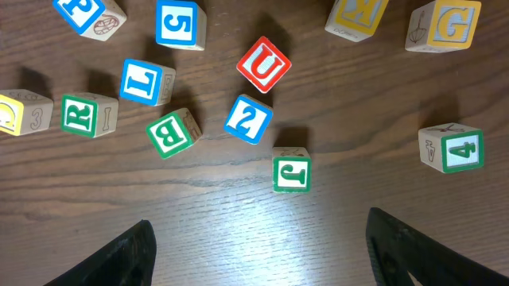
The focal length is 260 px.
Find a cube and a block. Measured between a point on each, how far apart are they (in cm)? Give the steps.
Cube: pixel (264, 64), depth ~ 18.8 cm
Block: pixel (442, 25), depth ~ 17.6 cm
Gap in the image plane ~ 12.4 cm
Depth gap = 18.8 - 17.6 = 1.2 cm
Distance = sqrt(gap in the image plane**2 + depth gap**2) = sqrt(12.4**2 + 1.2**2) = 12.5 cm
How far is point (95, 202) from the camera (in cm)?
25.6
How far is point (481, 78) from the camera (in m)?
0.210
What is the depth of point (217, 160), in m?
0.239
